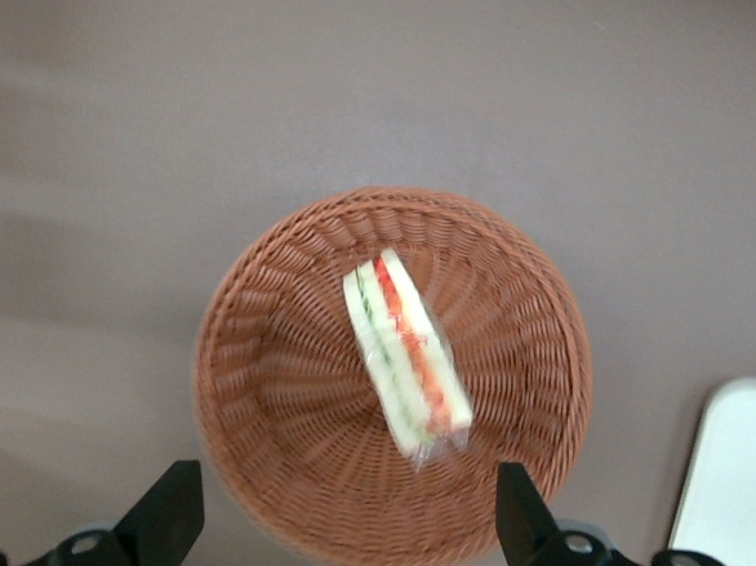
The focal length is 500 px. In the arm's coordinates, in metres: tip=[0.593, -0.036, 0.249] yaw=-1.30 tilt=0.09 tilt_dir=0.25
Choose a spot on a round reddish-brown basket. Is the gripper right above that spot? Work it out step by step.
Round reddish-brown basket: pixel (272, 382)
Where the gripper would land: (370, 369)
Gap right in the picture ≈ -0.084 m
Gap up in the picture ≈ -0.025 m
Picture right, in the arm's axes = (cos(yaw), sin(yaw)) = (cos(-1.30), sin(-1.30)) = (0.267, -0.964)
Picture up, in the arm's axes = (-sin(yaw), cos(yaw)) = (0.964, 0.267)
Move = gap right * picture right + gap up * picture up = -0.084 * (0.267, -0.964) + (-0.025) * (0.964, 0.267) = (-0.047, 0.074) m
Target = tip + move = (0.593, -0.036) + (-0.047, 0.074) = (0.546, 0.038) m
Distance to move = sqrt((-0.047)^2 + 0.074^2) = 0.088 m
Lined up (within 0.02 m)? 0.088 >= 0.02, so no
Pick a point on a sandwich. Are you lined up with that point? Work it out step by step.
Sandwich: pixel (407, 361)
Where the gripper would land: (370, 369)
Gap right in the picture ≈ 0.023 m
Gap up in the picture ≈ 0.007 m
Picture right, in the arm's axes = (cos(yaw), sin(yaw)) = (cos(-1.30), sin(-1.30)) = (0.267, -0.964)
Picture up, in the arm's axes = (-sin(yaw), cos(yaw)) = (0.964, 0.267)
Move = gap right * picture right + gap up * picture up = 0.023 * (0.267, -0.964) + 0.007 * (0.964, 0.267) = (0.013, -0.020) m
Target = tip + move = (0.593, -0.036) + (0.013, -0.020) = (0.606, -0.056) m
Distance to move = sqrt(0.013^2 + (-0.020)^2) = 0.024 m
Lined up (within 0.02 m)? 0.024 >= 0.02, so no
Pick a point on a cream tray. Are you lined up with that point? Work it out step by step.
Cream tray: pixel (748, 498)
Where the gripper would land: (370, 369)
Gap right in the picture ≈ 0.323 m
Gap up in the picture ≈ -0.133 m
Picture right, in the arm's axes = (cos(yaw), sin(yaw)) = (cos(-1.30), sin(-1.30)) = (0.267, -0.964)
Picture up, in the arm's axes = (-sin(yaw), cos(yaw)) = (0.964, 0.267)
Move = gap right * picture right + gap up * picture up = 0.323 * (0.267, -0.964) + (-0.133) * (0.964, 0.267) = (-0.042, -0.347) m
Target = tip + move = (0.593, -0.036) + (-0.042, -0.347) = (0.551, -0.383) m
Distance to move = sqrt((-0.042)^2 + (-0.347)^2) = 0.350 m
Lined up (within 0.02 m)? 0.350 >= 0.02, so no
